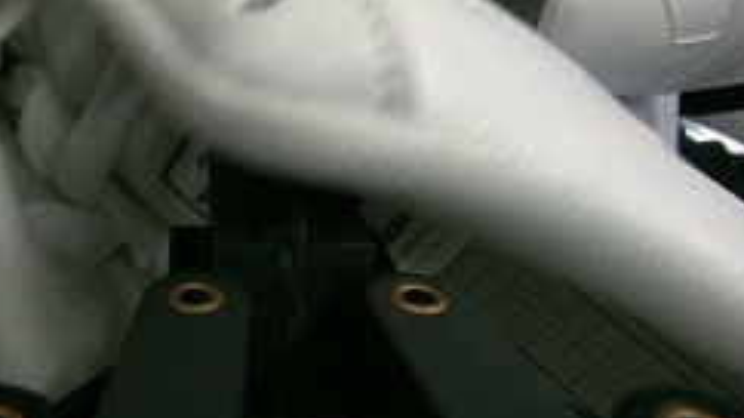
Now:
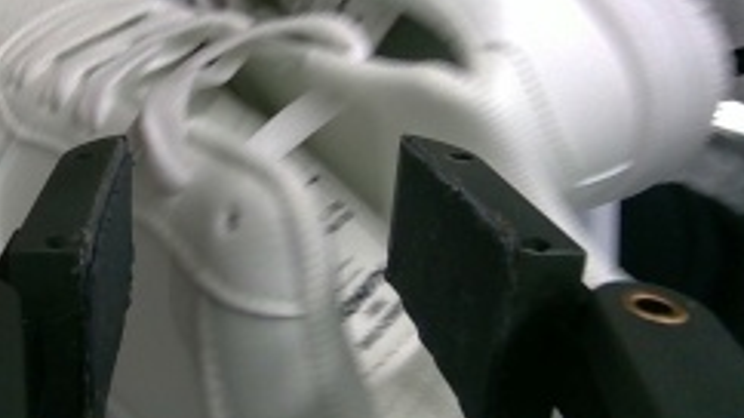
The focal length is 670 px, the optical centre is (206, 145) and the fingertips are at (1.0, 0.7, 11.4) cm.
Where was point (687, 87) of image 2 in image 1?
out of view
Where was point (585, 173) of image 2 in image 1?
[680, 33]
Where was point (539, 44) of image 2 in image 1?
out of view
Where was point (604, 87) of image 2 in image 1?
out of view
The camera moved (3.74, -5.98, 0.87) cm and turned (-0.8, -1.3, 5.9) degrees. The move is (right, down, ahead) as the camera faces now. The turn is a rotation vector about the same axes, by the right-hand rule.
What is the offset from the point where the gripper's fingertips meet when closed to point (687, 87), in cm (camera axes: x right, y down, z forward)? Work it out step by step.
Match in image 1: out of view, so can't triangulate
Depth by eye ≈ 19.4 cm
Right of the camera ≈ 14.1 cm
Down from the camera ≈ -1.7 cm
From the fingertips = (right, down, depth) − fingertips = (14.1, -1.7, 19.4) − (1.0, 0.7, 11.4) = (13.1, -2.4, 8.0) cm
Would closing now pinch that exact spot? no
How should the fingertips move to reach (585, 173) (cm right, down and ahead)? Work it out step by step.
Match in image 1: (680, 33)
Lens distortion: small
Corrected for the turn = (680, 33) rotated by (0.8, 1.3, -5.9) degrees = (690, -28)
Parallax in y = -28 − 173 = -201 px
Pixels from centre = -28 − 145 = -173 px
Depth = (focal length × move down − pixels from centre × move ahead) ÷ parallax = (670 × (-5.98) − (-173) × 0.87) ÷ (-201) = (-4006.6 − (-150.51)) ÷ (-201) = -3856.09 ÷ (-201) = 19.2 cm
Right of the camera = (x − centre x) × depth ÷ focal length = (585 − 206) × 19.2 ÷ 670 = 10.9 cm
Down from the camera = (y − centre y) × depth ÷ focal length = (173 − 145) × 19.2 ÷ 670 = 0.8 cm
From the fingertips = (right, down, depth) − fingertips = (10.9, 0.8, 19.2) − (1.0, 0.7, 11.4) = (9.9, 0.1, 7.8) cm
Would closing now pinch that exact spot? no
